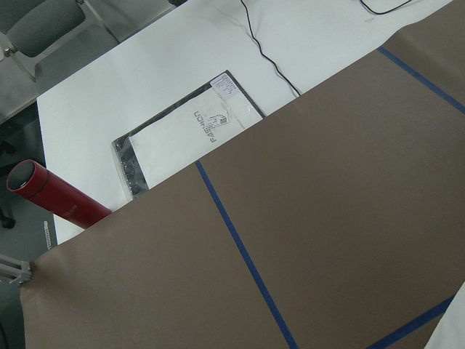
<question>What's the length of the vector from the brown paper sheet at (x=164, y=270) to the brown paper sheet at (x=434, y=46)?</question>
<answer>about 60.1 cm</answer>
